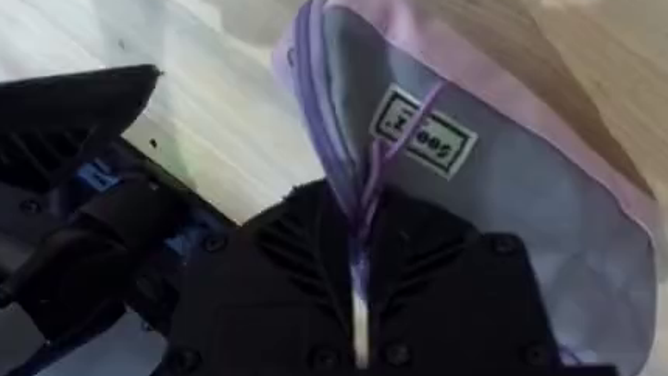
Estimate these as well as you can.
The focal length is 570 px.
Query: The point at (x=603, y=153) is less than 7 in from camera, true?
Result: no
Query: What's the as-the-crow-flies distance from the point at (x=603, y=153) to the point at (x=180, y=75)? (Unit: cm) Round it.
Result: 28 cm
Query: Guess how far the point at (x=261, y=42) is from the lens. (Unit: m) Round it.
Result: 0.36 m
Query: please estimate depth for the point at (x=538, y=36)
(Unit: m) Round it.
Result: 0.27 m
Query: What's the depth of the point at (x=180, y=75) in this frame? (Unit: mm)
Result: 407 mm
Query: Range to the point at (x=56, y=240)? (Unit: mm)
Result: 392 mm
